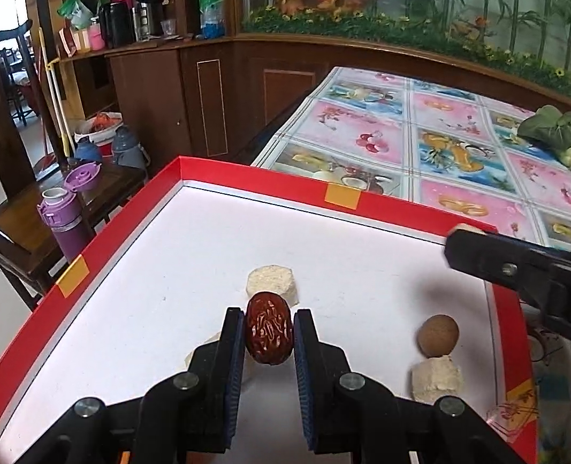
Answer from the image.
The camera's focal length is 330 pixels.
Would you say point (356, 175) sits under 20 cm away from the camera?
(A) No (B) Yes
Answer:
(A)
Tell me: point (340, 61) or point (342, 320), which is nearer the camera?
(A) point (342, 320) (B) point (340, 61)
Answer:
(A)
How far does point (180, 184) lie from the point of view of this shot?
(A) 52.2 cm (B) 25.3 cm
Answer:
(B)
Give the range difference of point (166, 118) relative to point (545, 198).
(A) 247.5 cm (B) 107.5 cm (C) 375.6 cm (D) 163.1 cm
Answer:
(B)
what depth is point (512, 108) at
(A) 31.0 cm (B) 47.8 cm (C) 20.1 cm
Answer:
(B)
